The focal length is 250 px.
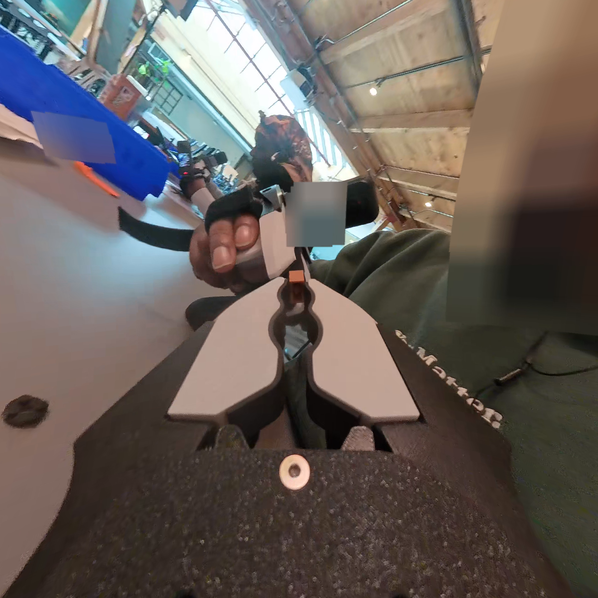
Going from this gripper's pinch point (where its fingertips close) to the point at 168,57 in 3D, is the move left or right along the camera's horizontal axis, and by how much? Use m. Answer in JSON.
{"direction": "left", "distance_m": 2.313}

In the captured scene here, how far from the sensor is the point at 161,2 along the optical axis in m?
2.031

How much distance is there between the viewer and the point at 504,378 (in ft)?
0.692

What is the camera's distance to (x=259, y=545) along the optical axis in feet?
0.131

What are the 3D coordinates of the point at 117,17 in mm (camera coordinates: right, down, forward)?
(-536, -828, 739)

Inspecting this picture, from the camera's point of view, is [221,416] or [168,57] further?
[168,57]

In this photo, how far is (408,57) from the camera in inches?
120.61

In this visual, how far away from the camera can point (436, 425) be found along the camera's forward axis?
62 mm

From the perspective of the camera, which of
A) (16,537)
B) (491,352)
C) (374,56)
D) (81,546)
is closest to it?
(81,546)

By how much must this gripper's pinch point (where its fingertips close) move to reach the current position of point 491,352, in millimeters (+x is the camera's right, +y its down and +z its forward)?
(178, 58, 87)

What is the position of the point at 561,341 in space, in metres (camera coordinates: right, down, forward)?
(0.225, 0.037, 0.215)

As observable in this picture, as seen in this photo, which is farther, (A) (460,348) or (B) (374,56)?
(B) (374,56)

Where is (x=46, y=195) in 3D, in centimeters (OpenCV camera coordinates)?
(-29.9, -12.3, 29.7)

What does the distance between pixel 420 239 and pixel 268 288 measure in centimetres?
31.7

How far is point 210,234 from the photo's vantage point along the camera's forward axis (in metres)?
0.178

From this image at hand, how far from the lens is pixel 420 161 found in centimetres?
434.2

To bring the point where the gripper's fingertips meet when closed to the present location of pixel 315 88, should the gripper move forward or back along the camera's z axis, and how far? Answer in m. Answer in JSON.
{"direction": "forward", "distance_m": 3.773}

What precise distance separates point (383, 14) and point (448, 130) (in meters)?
1.487

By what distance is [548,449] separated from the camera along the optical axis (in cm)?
17.7

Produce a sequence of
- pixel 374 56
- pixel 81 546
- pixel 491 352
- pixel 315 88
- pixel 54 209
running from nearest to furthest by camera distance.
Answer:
pixel 81 546 < pixel 491 352 < pixel 54 209 < pixel 374 56 < pixel 315 88

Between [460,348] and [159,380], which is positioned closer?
[159,380]

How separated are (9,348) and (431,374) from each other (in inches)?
8.75

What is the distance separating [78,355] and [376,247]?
0.364 metres

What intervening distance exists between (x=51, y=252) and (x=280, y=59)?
17.190 ft

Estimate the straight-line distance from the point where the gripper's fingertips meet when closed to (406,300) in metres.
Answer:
0.208

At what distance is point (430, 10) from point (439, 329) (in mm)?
3549

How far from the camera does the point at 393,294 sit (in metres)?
0.320
